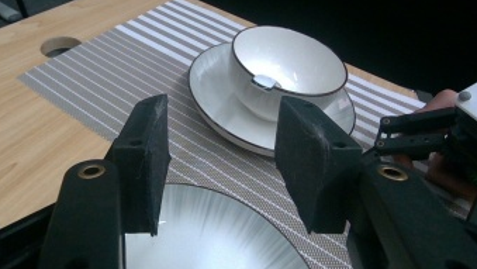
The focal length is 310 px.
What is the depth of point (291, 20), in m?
1.25
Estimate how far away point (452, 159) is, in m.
0.24
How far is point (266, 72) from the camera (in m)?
0.34
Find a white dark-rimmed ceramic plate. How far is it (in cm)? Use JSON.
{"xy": [251, 131], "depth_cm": 30.8}
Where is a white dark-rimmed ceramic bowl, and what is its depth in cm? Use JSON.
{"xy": [283, 65], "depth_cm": 33.9}
